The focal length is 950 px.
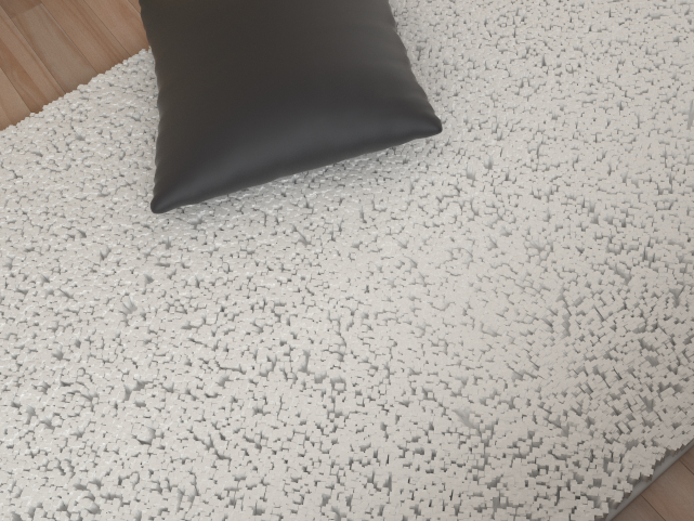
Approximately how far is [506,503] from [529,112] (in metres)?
0.79

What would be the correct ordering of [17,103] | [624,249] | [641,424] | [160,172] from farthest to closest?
1. [17,103]
2. [160,172]
3. [624,249]
4. [641,424]

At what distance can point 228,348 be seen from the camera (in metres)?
1.74

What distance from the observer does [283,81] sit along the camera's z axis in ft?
5.97

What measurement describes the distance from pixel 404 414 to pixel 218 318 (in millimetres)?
388

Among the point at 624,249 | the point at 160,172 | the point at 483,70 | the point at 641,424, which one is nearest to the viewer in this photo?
the point at 641,424

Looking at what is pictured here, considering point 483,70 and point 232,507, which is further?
point 483,70

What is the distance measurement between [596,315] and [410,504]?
1.47 feet

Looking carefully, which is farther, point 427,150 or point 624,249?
point 427,150

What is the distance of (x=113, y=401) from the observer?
1722 mm

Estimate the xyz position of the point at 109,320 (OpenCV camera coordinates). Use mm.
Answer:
(-435, 106, 1807)

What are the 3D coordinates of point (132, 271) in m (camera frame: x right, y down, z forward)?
(-0.41, 0.02, 1.87)

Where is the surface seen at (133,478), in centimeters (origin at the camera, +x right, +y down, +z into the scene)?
(-35, 35, 164)

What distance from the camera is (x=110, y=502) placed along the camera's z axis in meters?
1.63

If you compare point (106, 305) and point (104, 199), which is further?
point (104, 199)

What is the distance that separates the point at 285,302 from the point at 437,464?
407 millimetres

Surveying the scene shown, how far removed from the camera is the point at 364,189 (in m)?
1.88

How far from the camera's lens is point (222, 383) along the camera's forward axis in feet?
5.68

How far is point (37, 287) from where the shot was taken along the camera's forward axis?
1.87 meters

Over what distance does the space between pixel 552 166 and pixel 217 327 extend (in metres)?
0.71

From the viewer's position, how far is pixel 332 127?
1.80 metres

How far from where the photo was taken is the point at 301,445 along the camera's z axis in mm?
1626

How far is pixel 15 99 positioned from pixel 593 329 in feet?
4.58
